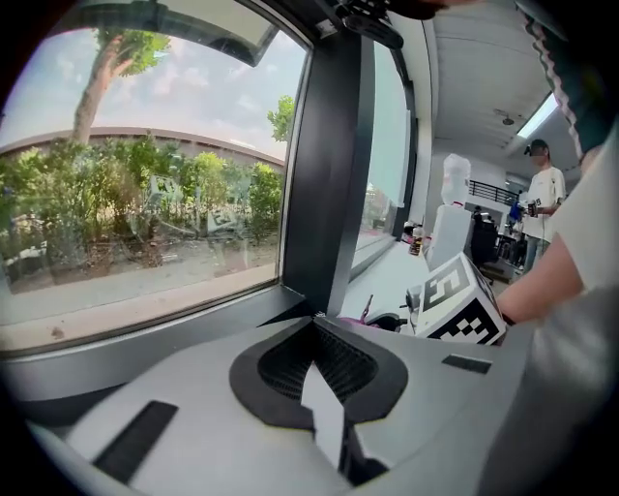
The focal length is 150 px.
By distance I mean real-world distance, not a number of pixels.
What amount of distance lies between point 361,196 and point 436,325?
205mm

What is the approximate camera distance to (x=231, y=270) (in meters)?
0.230

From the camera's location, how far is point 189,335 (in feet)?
0.446

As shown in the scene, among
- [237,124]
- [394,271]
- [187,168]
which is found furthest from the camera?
[394,271]

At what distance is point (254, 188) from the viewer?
0.228 metres

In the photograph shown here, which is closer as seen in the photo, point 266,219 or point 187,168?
point 187,168

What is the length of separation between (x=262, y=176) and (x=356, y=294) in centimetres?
37.0

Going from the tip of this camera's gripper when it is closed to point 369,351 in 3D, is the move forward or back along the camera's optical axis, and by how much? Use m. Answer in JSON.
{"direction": "back", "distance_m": 0.052}

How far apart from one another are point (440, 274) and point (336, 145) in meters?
0.220

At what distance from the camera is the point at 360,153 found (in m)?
0.194

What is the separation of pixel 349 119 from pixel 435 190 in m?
2.827

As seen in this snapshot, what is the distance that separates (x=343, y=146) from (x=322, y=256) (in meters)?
0.170

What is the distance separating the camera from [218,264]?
210 mm

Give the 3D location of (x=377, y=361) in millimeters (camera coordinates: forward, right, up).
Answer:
(50, 29, -50)

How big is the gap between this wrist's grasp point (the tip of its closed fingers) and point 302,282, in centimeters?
16.0

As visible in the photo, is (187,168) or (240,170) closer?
(187,168)

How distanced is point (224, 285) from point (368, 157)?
0.326m

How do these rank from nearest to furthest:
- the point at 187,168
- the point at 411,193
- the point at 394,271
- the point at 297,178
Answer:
the point at 187,168 < the point at 297,178 < the point at 394,271 < the point at 411,193

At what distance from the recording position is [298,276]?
0.272m

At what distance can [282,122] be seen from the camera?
0.739ft

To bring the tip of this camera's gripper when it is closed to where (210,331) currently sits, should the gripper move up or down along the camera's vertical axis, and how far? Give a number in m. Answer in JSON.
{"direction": "down", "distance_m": 0.059}

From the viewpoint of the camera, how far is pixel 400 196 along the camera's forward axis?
146.1cm

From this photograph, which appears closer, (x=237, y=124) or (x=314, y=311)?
(x=237, y=124)

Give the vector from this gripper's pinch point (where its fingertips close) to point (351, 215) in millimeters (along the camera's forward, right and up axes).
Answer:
(108, 55, 101)

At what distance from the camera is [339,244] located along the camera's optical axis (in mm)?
213

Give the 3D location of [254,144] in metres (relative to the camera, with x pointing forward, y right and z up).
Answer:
(0.203, -0.091, 0.166)

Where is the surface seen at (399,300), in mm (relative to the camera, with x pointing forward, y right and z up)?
(377, 263, -161)
